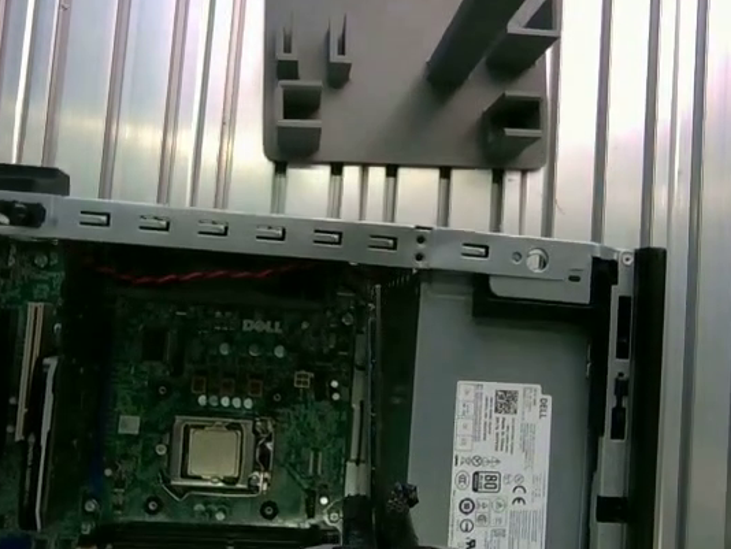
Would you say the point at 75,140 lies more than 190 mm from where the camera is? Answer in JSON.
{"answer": true}
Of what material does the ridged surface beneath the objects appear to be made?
Bare, silvery metal
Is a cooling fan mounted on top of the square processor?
No, its top is exposed.
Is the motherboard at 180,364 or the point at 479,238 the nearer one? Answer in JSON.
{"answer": "point at 479,238"}
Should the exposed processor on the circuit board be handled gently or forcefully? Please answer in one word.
Gently
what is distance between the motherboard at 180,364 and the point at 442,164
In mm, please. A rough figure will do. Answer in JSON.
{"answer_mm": 229}
